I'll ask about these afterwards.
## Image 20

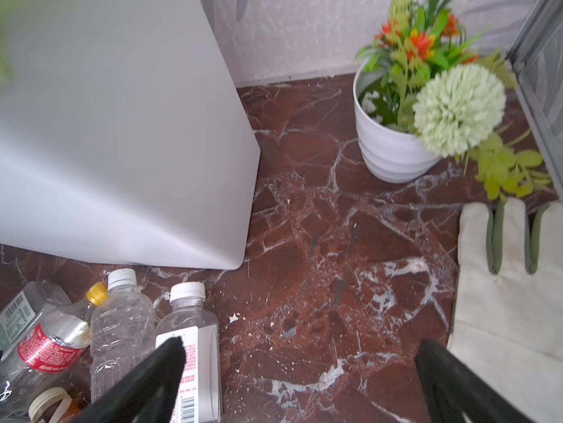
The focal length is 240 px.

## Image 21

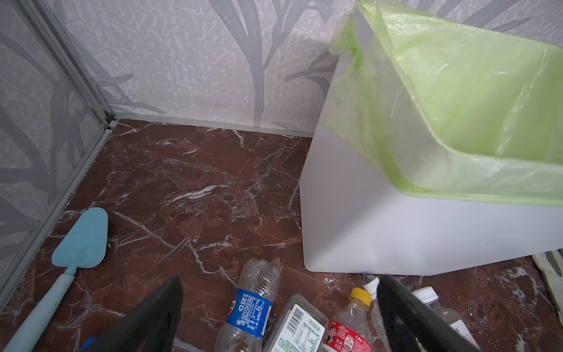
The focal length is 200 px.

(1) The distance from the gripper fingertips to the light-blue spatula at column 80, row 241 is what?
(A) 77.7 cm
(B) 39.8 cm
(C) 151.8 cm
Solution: B
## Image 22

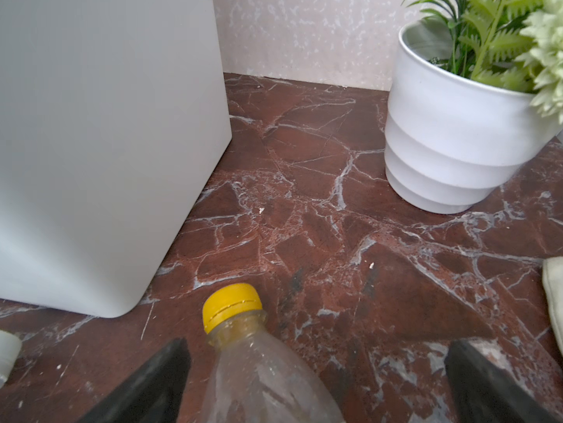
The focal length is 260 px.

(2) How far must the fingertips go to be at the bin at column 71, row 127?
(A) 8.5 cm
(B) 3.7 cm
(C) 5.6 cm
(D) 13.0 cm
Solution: D
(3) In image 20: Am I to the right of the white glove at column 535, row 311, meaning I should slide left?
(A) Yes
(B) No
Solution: B
